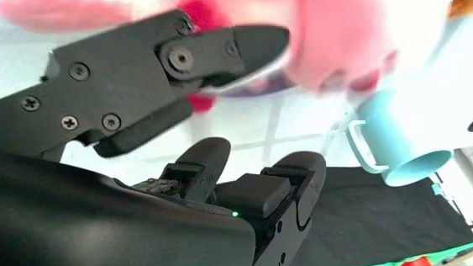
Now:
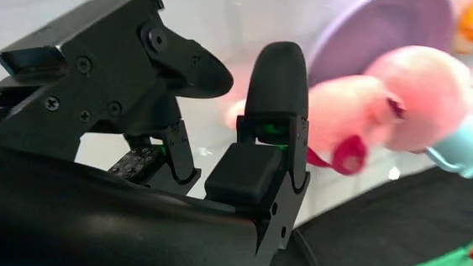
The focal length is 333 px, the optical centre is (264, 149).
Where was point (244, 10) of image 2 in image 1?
out of view
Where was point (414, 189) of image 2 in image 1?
[360, 189]
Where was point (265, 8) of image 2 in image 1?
out of view
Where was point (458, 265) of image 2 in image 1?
out of view
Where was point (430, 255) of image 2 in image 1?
[354, 262]
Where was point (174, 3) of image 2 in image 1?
out of view
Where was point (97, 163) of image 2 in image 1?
out of view
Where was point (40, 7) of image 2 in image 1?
out of view
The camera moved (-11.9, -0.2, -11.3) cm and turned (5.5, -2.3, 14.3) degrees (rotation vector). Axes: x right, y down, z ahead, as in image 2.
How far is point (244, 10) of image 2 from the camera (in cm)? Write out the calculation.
Match in image 1: out of view, so can't triangulate
Depth: about 26.4 cm
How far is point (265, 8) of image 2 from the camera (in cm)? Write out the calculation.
Match in image 1: out of view, so can't triangulate
Depth: about 27.1 cm
